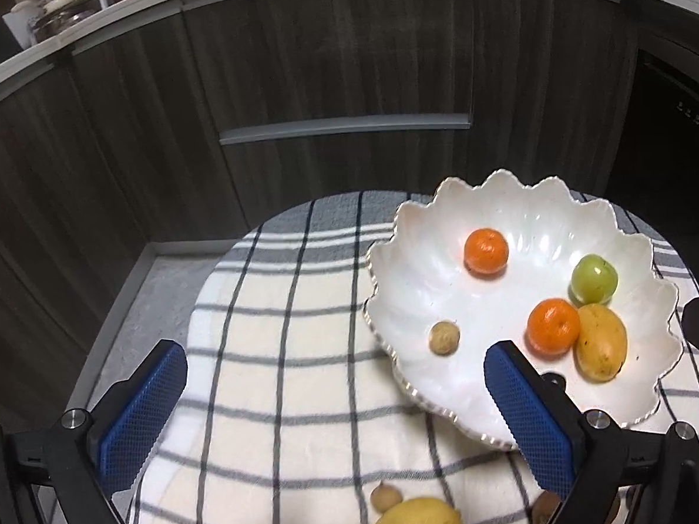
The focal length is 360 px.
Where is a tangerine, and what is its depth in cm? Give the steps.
Position in the image: (485, 250)
Endpoints: (486, 227), (486, 278)
Apparent span = 278 - 227 = 51 px
Real span: about 4.9 cm
Depth = focal length * real span / apparent span = 360 * 4.9 / 51 = 34.6 cm
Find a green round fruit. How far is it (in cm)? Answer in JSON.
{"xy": [594, 278], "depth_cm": 26.5}
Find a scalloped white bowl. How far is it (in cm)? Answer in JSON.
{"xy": [399, 247], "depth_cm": 32.2}
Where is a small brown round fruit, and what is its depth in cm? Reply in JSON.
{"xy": [444, 338], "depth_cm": 27.4}
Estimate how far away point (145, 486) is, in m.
0.218
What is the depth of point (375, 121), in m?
0.769
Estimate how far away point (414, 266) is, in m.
0.331
